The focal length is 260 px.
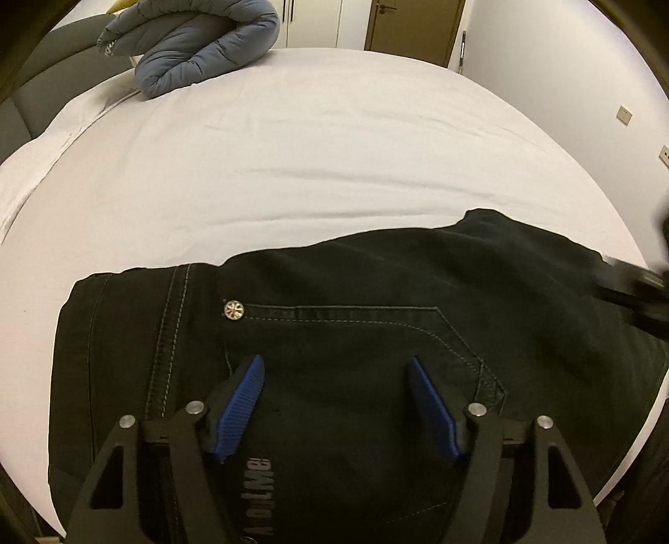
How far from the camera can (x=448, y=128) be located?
32.6cm

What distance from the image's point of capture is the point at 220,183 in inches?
8.15

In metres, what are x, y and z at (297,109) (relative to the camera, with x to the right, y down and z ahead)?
(-0.050, -0.260, 0.313)

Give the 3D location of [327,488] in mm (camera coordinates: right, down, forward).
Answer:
(-2, 82, 81)

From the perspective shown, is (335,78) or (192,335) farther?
(335,78)

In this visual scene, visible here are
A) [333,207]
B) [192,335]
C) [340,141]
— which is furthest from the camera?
[340,141]

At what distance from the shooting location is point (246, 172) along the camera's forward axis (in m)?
0.218

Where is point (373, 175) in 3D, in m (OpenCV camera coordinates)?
(0.039, -0.104, 0.227)

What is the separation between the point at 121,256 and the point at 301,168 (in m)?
0.181

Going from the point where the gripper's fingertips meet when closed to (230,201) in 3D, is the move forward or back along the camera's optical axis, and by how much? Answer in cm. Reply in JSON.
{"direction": "forward", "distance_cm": 6.5}

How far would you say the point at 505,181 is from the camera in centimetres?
26.3

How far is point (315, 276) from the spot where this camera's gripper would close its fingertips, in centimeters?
4.1

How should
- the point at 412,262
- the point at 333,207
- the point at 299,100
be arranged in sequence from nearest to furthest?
the point at 412,262
the point at 333,207
the point at 299,100

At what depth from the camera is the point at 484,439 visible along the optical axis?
0.175 feet

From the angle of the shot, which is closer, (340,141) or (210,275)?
(210,275)

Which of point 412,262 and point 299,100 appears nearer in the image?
point 412,262

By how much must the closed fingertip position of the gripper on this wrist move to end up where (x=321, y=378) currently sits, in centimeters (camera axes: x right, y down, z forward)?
(-0.5, 0.7, -1.9)

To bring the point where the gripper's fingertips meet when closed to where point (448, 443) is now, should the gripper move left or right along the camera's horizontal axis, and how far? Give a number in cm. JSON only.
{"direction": "right", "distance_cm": 3.4}

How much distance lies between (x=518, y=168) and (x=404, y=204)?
274 millimetres

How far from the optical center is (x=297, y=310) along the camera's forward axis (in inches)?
4.92

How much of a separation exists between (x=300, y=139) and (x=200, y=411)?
0.281m

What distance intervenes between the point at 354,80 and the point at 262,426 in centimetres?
62.9

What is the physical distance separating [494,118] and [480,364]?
2.041 feet

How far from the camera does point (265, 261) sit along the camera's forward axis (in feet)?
0.459

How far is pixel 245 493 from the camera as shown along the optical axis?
0.075 meters

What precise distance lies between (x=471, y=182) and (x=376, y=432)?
0.896 feet

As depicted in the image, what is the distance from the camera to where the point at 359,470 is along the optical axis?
0.284 feet
